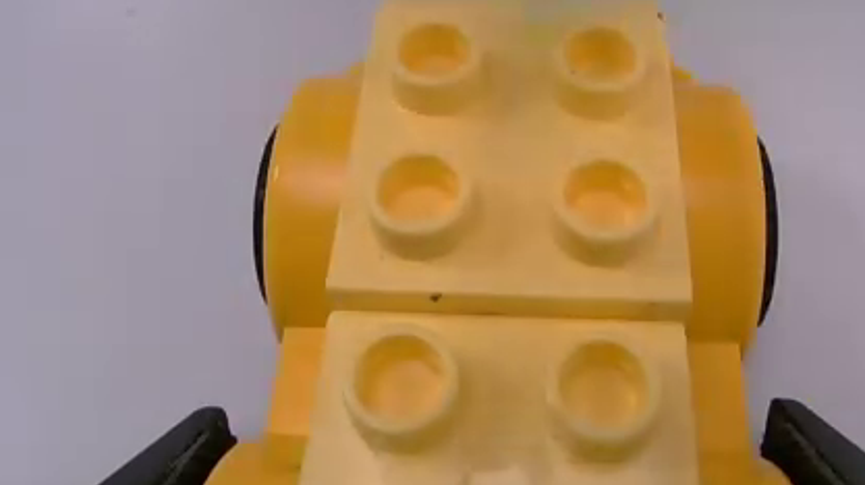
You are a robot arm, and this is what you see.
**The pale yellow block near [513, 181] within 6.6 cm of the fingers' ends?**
yes

